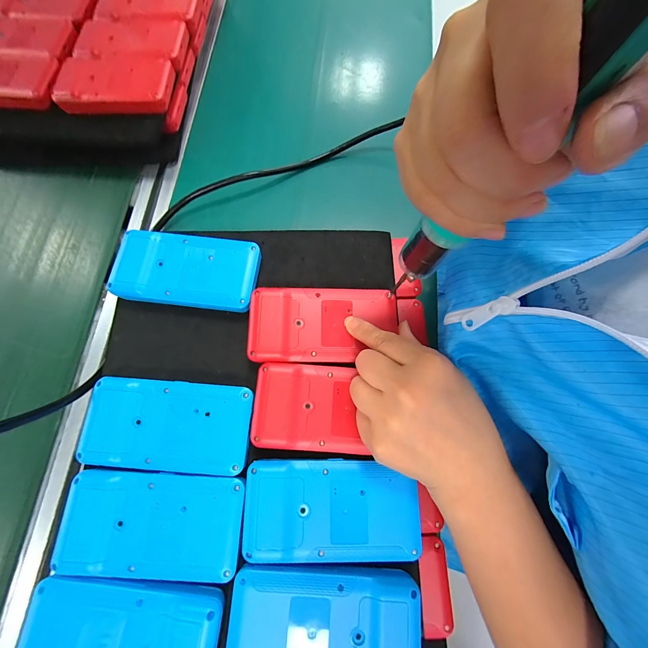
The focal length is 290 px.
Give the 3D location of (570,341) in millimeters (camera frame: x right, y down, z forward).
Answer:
(127, 9, 152)

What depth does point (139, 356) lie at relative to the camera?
9.67 inches

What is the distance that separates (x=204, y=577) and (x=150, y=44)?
1.676ft

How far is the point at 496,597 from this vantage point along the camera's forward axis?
0.569 ft

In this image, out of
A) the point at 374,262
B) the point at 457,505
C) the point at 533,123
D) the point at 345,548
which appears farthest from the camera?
the point at 374,262

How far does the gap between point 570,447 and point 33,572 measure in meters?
0.40

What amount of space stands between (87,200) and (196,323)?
23.8 centimetres

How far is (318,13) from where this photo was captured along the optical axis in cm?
91.5

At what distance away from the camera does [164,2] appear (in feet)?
1.17

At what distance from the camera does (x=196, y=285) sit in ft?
0.81

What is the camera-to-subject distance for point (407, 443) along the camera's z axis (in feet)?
0.57

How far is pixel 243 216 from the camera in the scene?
0.34 m

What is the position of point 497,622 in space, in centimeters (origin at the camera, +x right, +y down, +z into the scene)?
(10.3, 17.8, 17.5)

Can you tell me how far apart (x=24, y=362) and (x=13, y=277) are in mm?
102

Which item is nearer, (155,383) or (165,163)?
(155,383)

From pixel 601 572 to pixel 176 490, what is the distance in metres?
0.24

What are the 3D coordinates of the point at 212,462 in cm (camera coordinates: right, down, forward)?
(-8.0, 9.9, 21.2)

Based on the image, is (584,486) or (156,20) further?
(156,20)

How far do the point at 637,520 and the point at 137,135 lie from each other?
48.0cm

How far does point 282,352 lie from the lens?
23.1 cm

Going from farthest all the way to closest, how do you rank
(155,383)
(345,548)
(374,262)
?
1. (374,262)
2. (155,383)
3. (345,548)

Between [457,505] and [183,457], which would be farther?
[183,457]

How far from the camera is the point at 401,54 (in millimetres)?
1162
